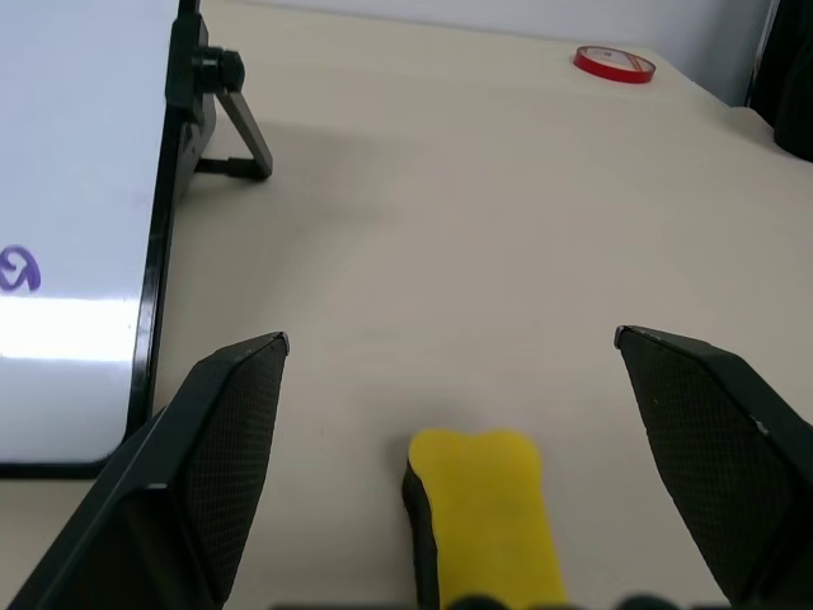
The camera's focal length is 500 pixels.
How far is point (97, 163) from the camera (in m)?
0.16
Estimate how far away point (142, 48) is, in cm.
16.8
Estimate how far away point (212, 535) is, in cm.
6.5
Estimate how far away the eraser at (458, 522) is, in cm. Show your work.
Actual span ≈ 3.8 cm
Opposite edges: (412, 529), (545, 510)
Apparent span = sqrt((545 - 412)^2 + (529 - 510)^2) = 134 px
Depth = focal length * actual span / apparent span = 500 * 3.8 / 134 = 14.2 cm
